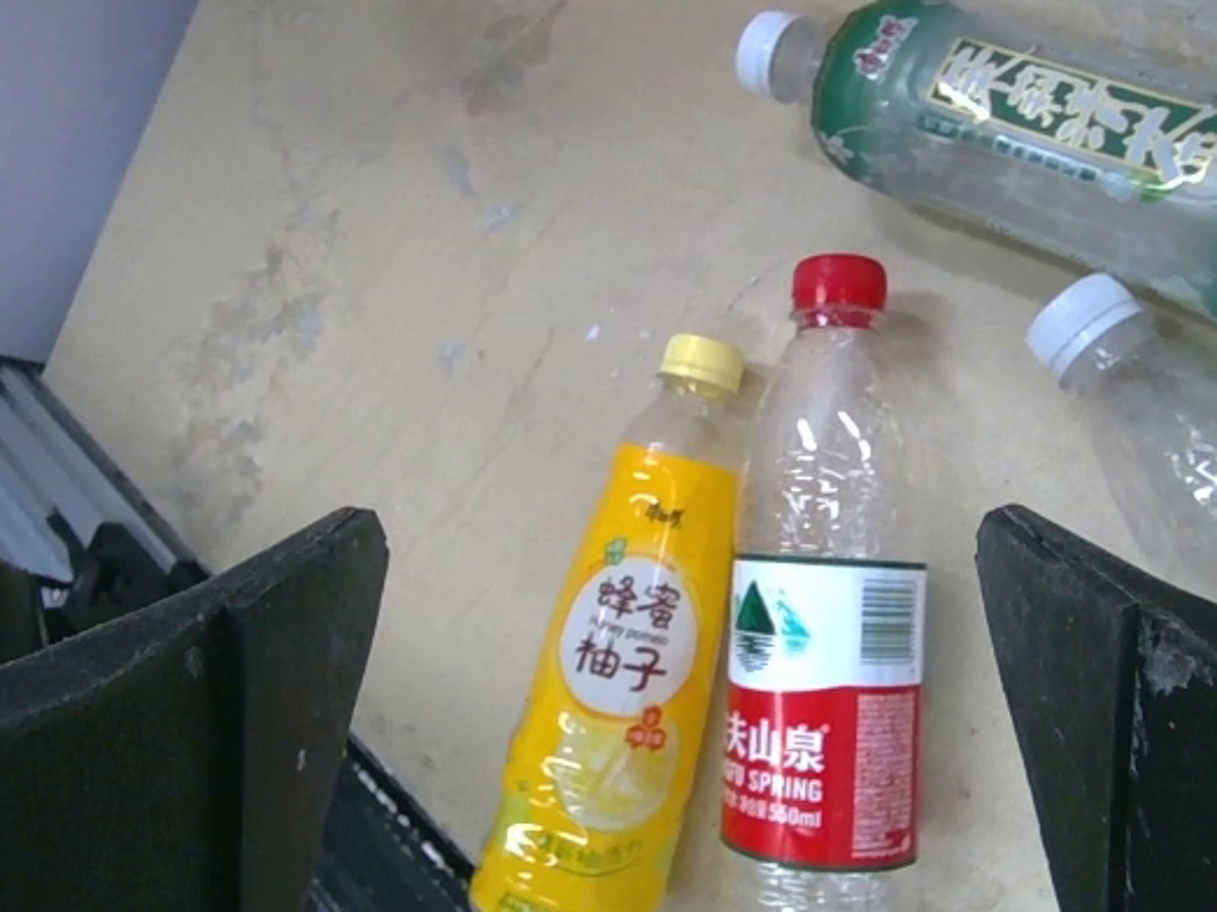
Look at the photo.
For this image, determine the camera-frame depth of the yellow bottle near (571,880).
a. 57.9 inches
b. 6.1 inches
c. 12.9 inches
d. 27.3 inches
c
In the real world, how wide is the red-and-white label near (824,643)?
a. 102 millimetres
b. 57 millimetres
b
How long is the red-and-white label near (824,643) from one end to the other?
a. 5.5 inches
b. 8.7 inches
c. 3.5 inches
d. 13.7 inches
c
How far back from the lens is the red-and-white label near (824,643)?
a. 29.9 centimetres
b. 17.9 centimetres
a
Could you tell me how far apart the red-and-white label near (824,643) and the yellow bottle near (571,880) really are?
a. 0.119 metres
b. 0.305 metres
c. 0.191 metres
a
